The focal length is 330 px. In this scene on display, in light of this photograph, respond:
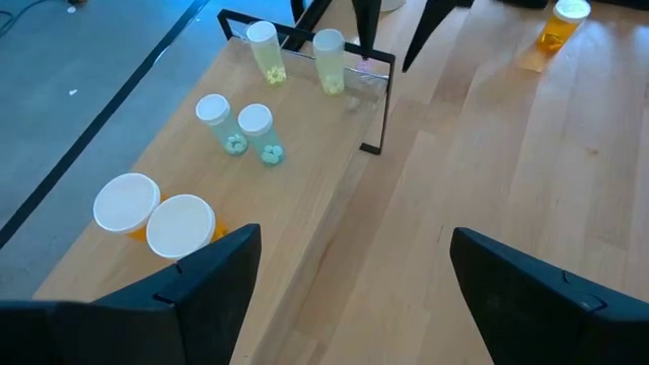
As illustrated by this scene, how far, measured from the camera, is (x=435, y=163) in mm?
460

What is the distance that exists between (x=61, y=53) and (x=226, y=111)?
2252 millimetres

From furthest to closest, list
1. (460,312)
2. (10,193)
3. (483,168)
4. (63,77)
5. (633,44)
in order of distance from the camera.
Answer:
(63,77)
(10,193)
(633,44)
(483,168)
(460,312)

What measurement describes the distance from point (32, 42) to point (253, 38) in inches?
95.47

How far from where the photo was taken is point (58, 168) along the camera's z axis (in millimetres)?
1515

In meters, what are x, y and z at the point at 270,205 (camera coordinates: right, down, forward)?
(-0.051, 0.018, 0.294)

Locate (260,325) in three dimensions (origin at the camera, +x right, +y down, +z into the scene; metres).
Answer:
(-0.052, 0.109, 0.252)

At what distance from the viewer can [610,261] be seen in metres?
0.386

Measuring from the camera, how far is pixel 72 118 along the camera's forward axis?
164.2 cm

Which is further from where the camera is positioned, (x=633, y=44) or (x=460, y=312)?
(x=633, y=44)

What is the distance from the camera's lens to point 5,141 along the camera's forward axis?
1.609m

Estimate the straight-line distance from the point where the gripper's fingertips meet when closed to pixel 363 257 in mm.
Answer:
314

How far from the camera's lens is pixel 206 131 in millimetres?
332

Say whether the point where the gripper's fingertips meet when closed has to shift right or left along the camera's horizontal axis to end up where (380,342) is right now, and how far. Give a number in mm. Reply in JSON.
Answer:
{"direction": "right", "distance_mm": 50}

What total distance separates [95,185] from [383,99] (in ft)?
5.160

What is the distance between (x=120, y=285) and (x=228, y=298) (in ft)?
0.828

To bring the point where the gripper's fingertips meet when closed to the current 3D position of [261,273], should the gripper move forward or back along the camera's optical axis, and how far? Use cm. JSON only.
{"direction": "forward", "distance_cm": 16.0}

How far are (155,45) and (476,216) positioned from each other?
78.43 inches

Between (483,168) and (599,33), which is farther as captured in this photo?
(599,33)

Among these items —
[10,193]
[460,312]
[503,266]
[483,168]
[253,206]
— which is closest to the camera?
[503,266]

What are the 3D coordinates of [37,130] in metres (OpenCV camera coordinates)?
(-1.457, -0.276, 1.627)

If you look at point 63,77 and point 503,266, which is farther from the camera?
point 63,77

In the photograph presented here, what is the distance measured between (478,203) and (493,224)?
3.3cm

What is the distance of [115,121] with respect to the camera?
1.606 meters

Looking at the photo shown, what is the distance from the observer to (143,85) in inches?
66.69

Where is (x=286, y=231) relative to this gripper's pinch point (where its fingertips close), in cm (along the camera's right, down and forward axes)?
(-4.5, 2.1, 17.2)

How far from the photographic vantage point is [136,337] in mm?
48
